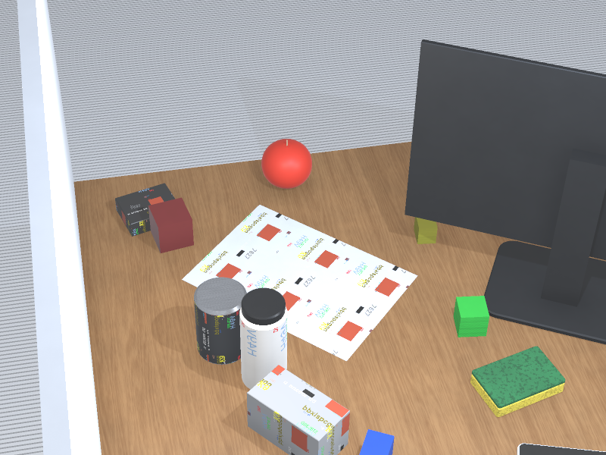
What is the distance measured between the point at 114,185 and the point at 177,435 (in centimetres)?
53.8

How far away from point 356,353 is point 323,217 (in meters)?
0.298

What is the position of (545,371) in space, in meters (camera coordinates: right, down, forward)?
(0.339, 0.202, 1.687)

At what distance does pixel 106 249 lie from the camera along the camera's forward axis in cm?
189.5

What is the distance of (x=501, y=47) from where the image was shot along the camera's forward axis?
134.17 inches

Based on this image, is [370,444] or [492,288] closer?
[370,444]

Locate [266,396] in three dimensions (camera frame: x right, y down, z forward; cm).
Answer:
(-4.8, 22.2, 158.9)

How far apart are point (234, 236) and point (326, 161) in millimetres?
243

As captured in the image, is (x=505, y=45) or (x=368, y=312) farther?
(x=505, y=45)

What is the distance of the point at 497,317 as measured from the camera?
179.3cm

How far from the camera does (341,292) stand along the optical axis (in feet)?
6.013

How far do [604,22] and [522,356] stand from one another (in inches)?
80.51

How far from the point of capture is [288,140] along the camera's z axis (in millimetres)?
1983

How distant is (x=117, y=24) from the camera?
136.47 inches

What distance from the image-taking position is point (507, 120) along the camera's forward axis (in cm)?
165.8

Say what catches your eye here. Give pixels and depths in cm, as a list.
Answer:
- sponge [517,381]: 167.4 cm
- can [219,319]: 165.5 cm

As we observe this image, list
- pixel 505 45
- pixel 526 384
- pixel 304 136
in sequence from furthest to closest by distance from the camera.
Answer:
pixel 505 45 → pixel 304 136 → pixel 526 384

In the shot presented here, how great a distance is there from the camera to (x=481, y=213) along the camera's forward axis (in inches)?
70.08
